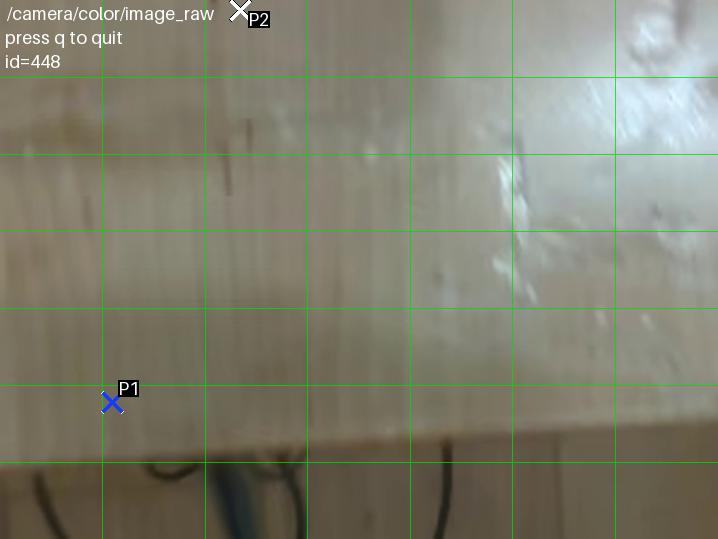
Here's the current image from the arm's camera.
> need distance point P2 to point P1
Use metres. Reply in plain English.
0.079 m or so.
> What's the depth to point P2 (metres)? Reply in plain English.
About 0.284 m.
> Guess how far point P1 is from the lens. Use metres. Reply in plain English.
I'd estimate 0.288 m.
